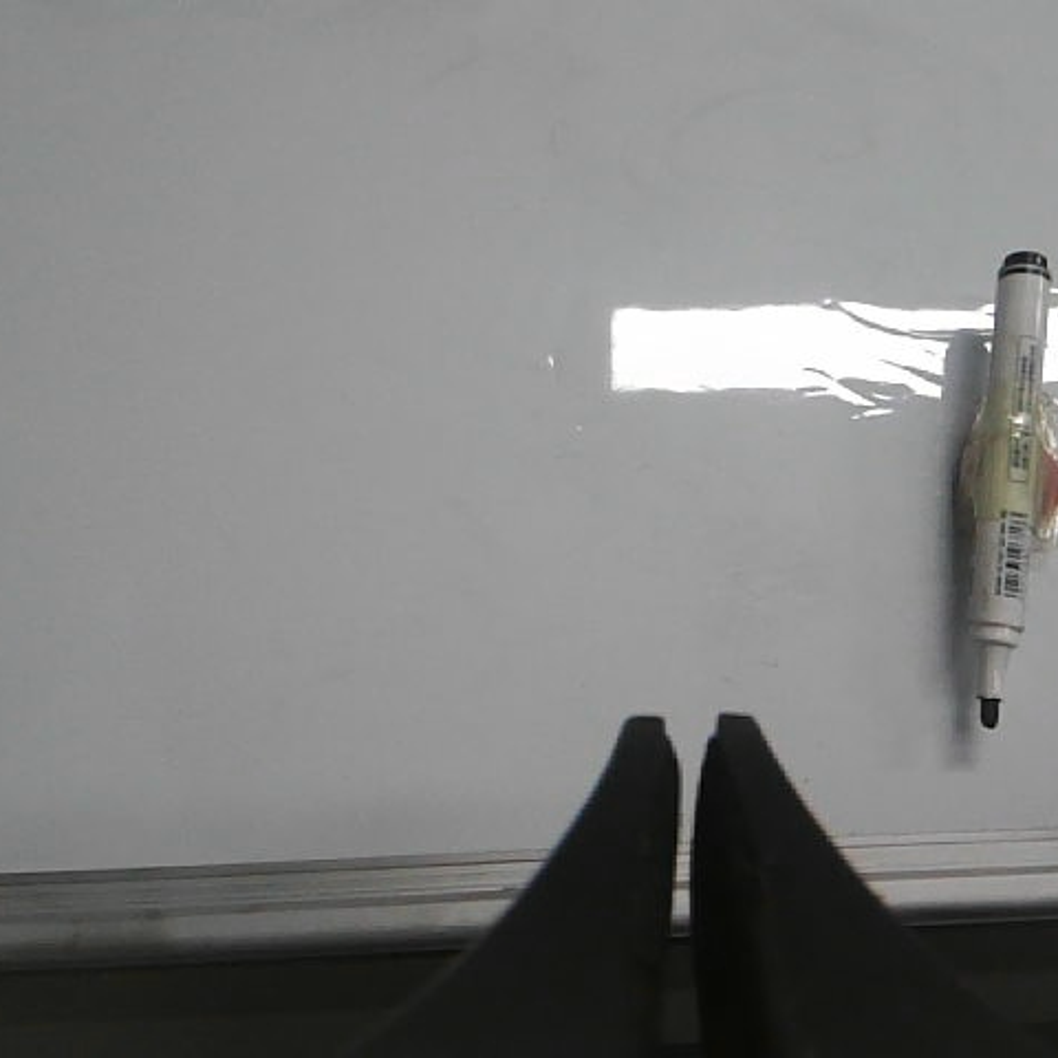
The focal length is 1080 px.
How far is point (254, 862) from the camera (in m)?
0.261
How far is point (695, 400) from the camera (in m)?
0.321
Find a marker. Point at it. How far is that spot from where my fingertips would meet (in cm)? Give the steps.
Where the fingertips would meet: pixel (687, 794), depth ≈ 11.6 cm
Marker: pixel (1006, 452), depth ≈ 30.0 cm
Forward = object depth − fingertip depth = 30.0 − 11.6 = 18.4 cm
Right of the fingertips ≈ 8.7 cm
Down from the fingertips ≈ -4.2 cm
Straight-line distance = √(forward² + right² + down²) = √(18.4² + 8.7² + (-4.2)²) = 20.8 cm
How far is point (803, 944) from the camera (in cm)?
7.3
